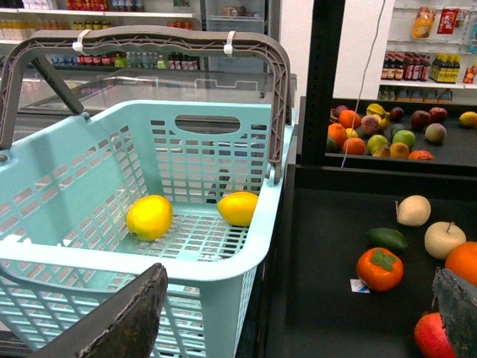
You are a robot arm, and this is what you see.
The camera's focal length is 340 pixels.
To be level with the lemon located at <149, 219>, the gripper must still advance 339 mm.
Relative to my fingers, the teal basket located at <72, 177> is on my left.
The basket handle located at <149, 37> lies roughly 298 mm from the fingertips.
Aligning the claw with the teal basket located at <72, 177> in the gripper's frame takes 252 mm left and 106 mm down.
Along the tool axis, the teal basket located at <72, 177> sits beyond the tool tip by 297 mm.
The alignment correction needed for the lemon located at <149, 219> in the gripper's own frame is 185 mm left and 194 mm down.
